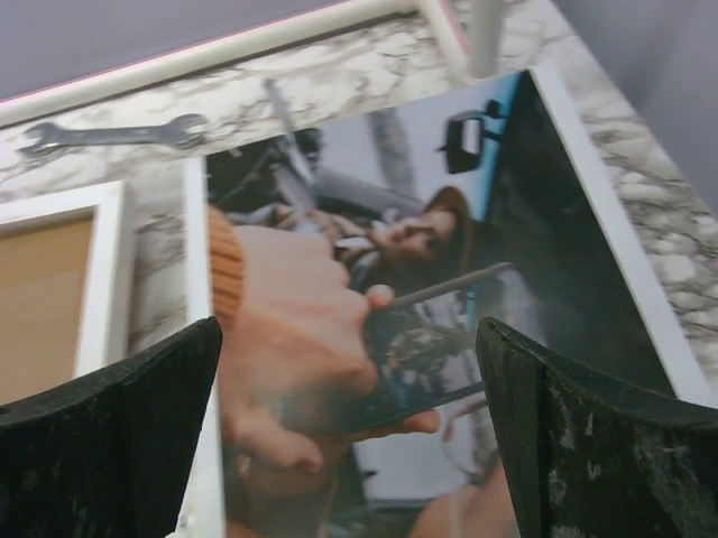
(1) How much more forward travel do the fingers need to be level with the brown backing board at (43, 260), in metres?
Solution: 0.144 m.
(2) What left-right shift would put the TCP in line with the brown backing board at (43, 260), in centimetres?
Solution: Left 24.1 cm.
